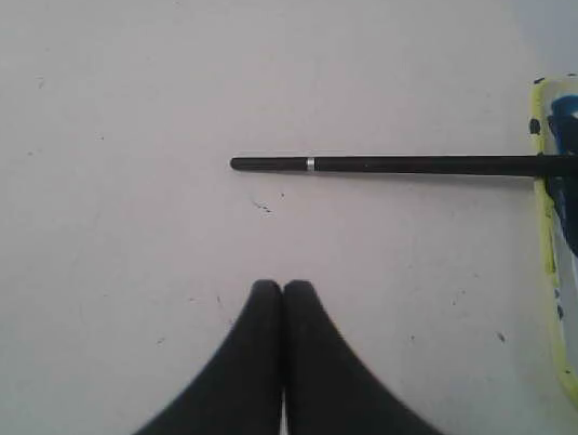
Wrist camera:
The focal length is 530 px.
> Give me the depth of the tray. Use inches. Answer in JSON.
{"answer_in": 10.8}
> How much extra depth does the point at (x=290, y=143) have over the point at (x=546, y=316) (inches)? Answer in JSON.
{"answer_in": 4.1}
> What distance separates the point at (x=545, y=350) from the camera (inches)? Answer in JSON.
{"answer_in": 9.8}
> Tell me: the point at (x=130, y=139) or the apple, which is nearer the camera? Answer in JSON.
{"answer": null}
